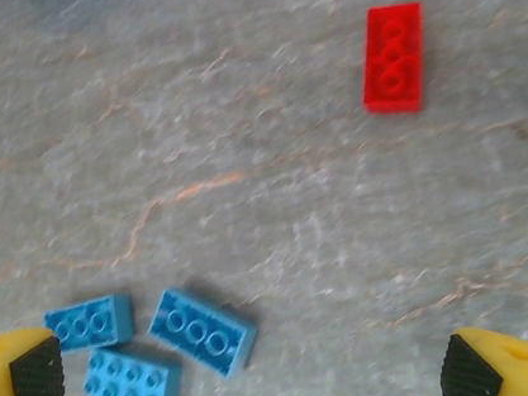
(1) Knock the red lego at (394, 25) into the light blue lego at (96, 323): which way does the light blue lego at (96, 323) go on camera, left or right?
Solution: left
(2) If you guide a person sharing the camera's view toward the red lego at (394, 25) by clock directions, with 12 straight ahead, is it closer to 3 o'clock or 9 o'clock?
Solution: 3 o'clock
